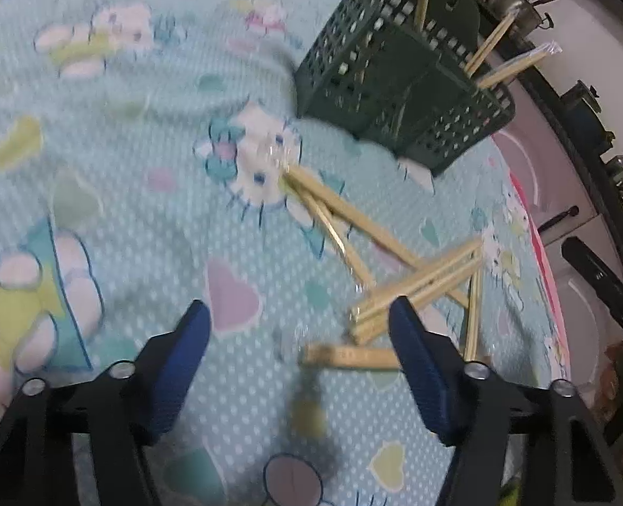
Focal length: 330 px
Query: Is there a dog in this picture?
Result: No, there isn't a dog in the picture.
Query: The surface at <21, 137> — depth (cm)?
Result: 11.2 centimeters.
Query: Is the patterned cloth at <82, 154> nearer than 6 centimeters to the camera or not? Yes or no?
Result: No.
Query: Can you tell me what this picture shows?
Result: A two-fingered gripper hovers over a light blue cartoon-print cloth with a pile of wrapped wooden sticks and a dark green perforated basket holding more of them.
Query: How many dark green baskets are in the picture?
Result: One
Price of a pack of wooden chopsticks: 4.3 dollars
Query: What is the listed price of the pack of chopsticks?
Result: 4.3 dollars
